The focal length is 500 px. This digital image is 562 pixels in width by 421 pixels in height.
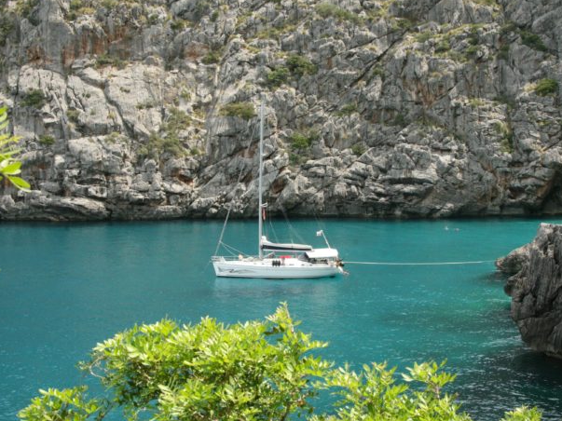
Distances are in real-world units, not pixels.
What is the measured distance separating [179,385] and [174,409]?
1159mm

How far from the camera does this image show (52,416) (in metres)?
7.87

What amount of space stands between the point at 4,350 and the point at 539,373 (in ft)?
93.7

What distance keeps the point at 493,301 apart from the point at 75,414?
1420 inches

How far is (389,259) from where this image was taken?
178 feet

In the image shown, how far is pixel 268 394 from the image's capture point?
7.61m

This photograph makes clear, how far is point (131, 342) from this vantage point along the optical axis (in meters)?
8.34

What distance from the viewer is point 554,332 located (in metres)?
26.5

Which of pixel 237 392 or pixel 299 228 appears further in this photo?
pixel 299 228

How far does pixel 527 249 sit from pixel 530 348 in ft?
63.2

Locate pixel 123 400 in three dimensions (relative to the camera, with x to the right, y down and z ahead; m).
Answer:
(-2.67, 3.22, 8.44)

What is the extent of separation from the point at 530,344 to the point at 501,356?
1.85 m

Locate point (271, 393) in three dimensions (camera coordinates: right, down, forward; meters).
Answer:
(-0.14, 2.78, 7.62)

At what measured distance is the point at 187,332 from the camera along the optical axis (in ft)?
26.7

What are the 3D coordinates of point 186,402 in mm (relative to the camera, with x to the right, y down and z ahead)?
(-1294, 2644, 6867)

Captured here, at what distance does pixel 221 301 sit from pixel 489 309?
1957 cm

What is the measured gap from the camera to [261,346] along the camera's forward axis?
7.68m

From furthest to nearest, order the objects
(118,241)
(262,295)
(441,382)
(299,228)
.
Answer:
(299,228) → (118,241) → (262,295) → (441,382)

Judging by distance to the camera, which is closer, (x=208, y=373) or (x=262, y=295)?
(x=208, y=373)

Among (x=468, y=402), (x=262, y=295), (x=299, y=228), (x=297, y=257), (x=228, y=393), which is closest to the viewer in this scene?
(x=228, y=393)

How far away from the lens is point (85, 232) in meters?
74.4

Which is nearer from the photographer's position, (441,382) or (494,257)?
(441,382)

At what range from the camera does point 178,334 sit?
8.01m
